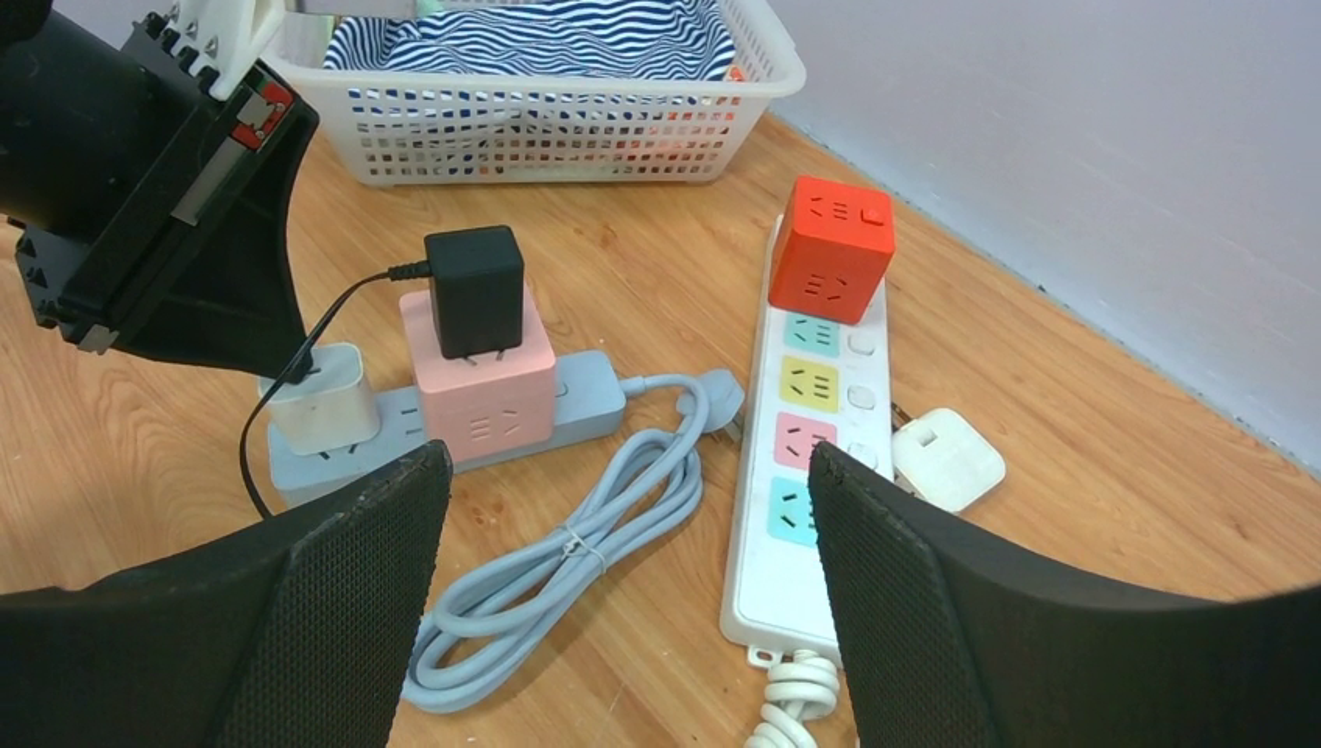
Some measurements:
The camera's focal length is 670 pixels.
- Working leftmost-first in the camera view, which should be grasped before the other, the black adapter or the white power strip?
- The black adapter.
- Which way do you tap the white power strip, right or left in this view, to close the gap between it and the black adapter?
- Left.
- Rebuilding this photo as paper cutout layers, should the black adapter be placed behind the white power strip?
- No.
